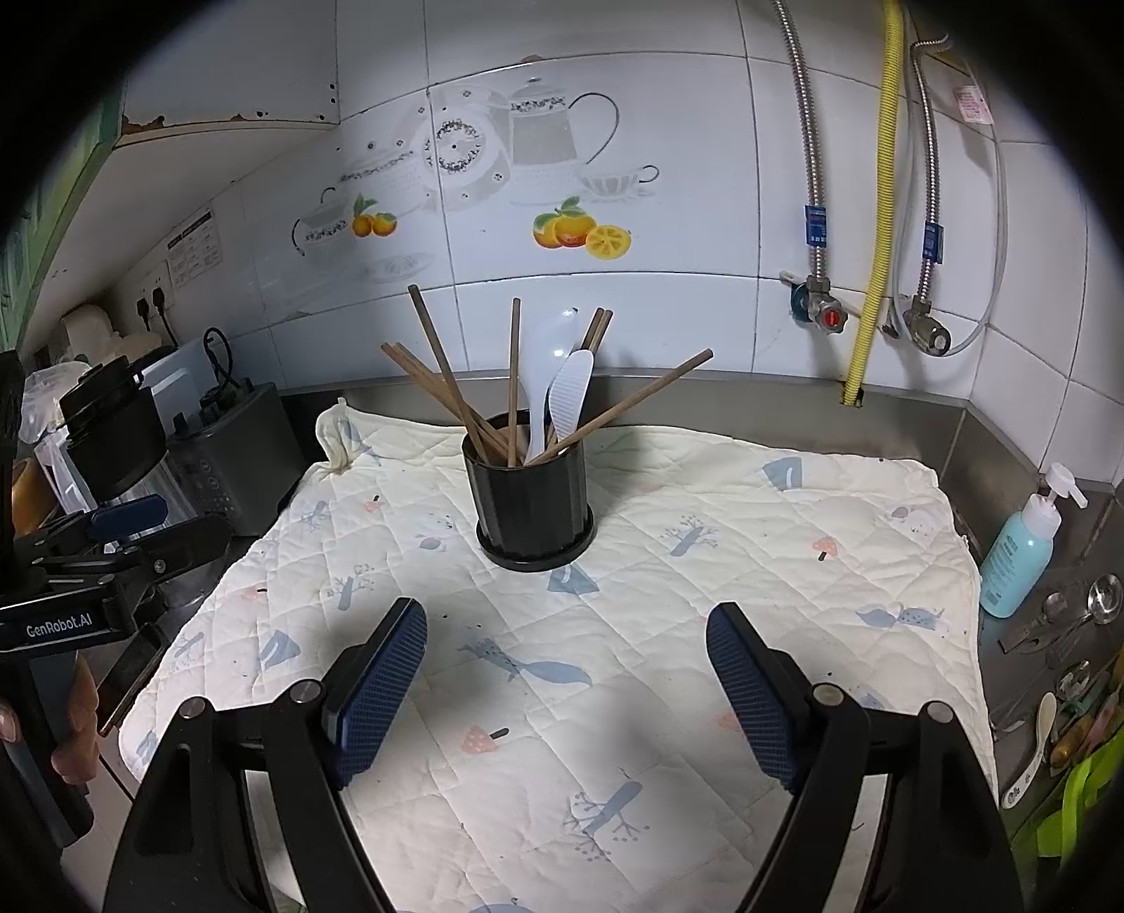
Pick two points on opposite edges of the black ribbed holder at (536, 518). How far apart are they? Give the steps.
Actual size ≈ 9.5 cm
Edge pixels: (476, 507), (586, 490)
Apparent size = √((586 − 476)² + (507 − 490)²) = 111 px
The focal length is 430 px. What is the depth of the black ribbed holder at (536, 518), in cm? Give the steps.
Distance = focal length × actual size ÷ apparent size = 430 × 9.5 ÷ 111 = 36.8 cm
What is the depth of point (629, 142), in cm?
31.6
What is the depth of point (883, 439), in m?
0.411
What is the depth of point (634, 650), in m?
0.304
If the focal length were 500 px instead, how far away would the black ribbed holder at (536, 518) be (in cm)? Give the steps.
Distance = focal length × actual size ÷ apparent size = 500 × 9.5 ÷ 111 = 42.8 cm
